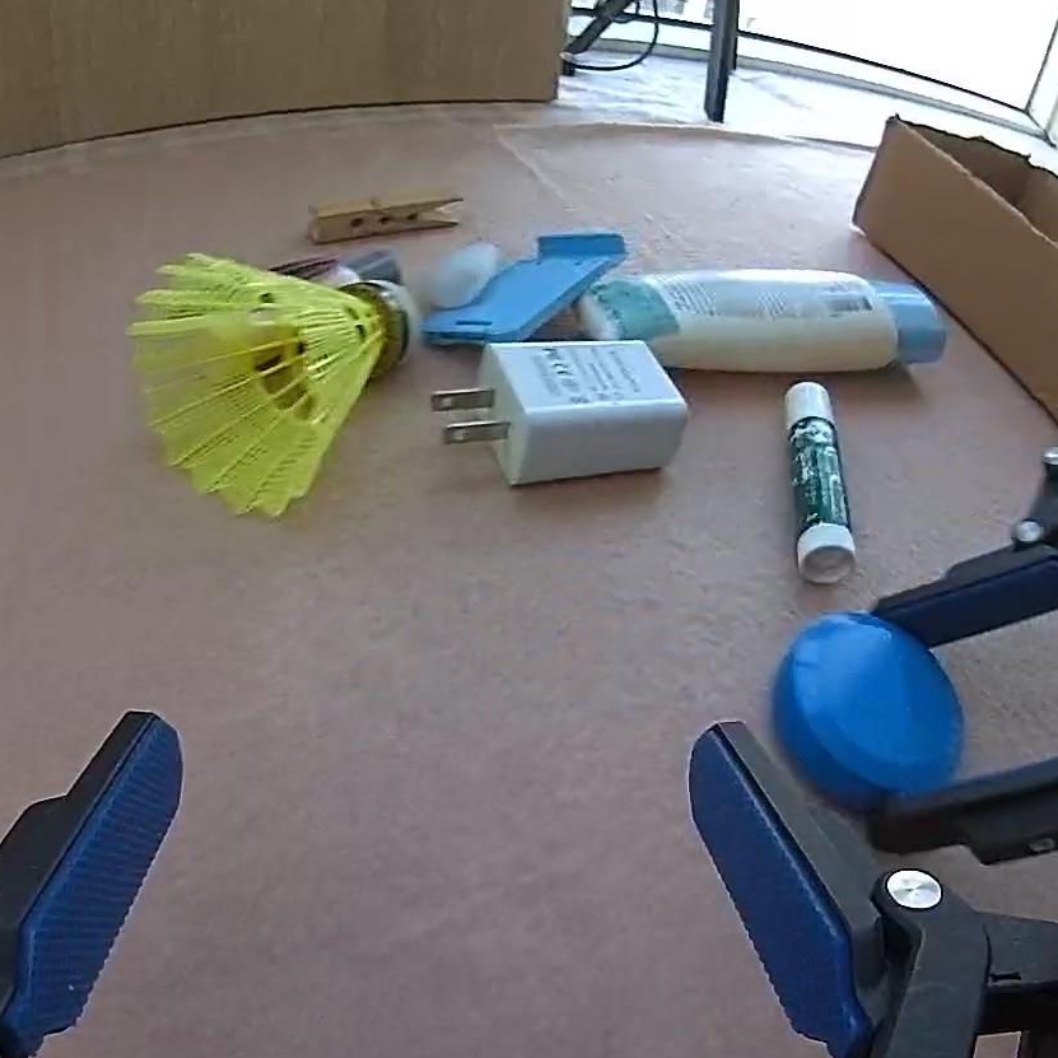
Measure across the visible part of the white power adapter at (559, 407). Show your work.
Real size ≈ 3.6 cm
Endpoints: (556, 343), (563, 479)
Size in pixels = √((563 - 556)² + (479 - 343)²) = 136 px
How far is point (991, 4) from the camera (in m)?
0.651
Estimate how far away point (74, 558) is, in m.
0.170
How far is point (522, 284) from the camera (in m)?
0.246
